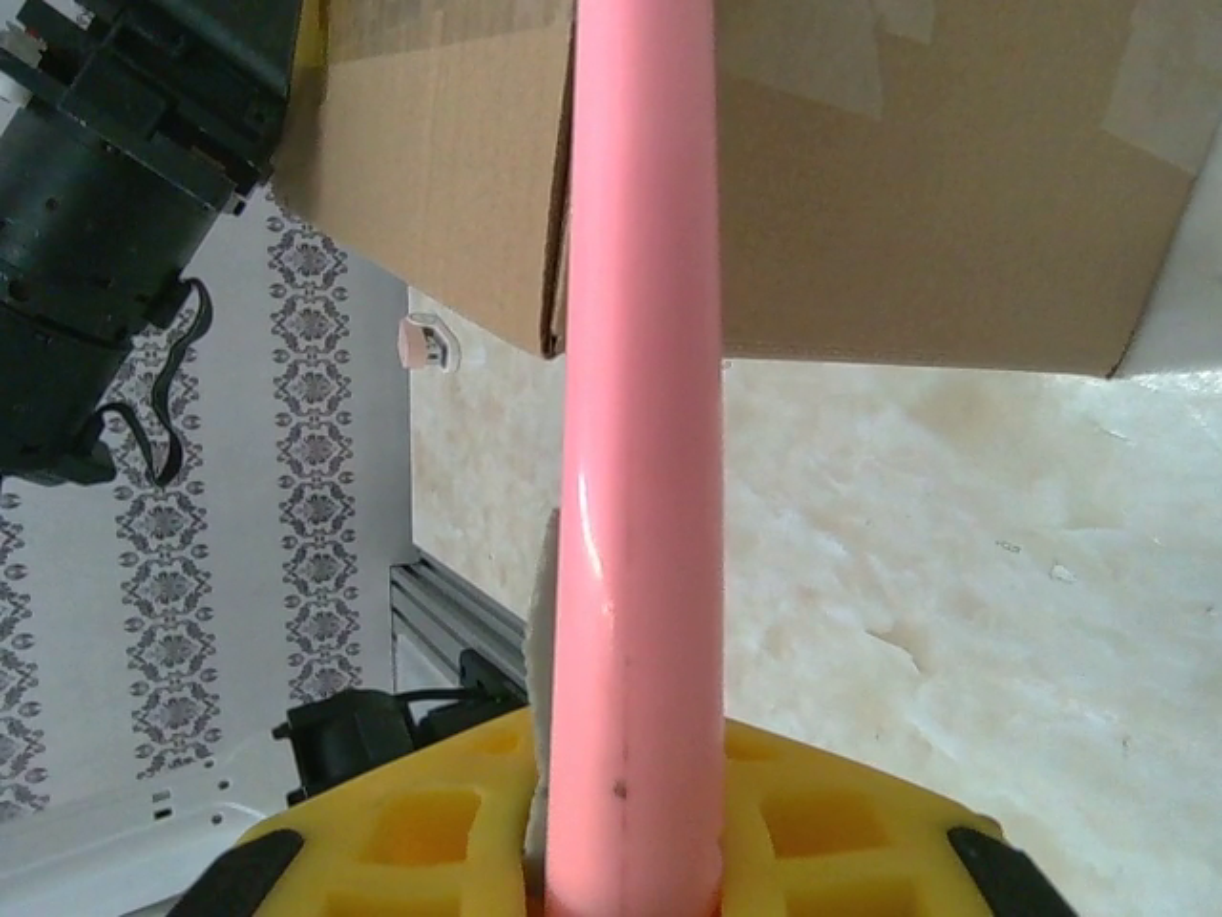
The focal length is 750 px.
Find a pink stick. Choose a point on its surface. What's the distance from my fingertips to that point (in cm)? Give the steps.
Where the fingertips would meet: pixel (616, 750), depth ≈ 9.3 cm
Pink stick: pixel (638, 759), depth ≈ 5.9 cm
Ahead = object depth - fingertip depth = 5.9 - 9.3 = -3.4 cm
Right of the fingertips ≈ 0.2 cm
Down from the fingertips ≈ -1.2 cm
Straight-line distance = √(ahead² + right² + down²) = √((-3.4)² + 0.2² + (-1.2)²) = 3.6 cm
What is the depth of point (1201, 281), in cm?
17.5
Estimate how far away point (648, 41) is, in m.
0.070
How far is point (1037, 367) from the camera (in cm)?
17.5
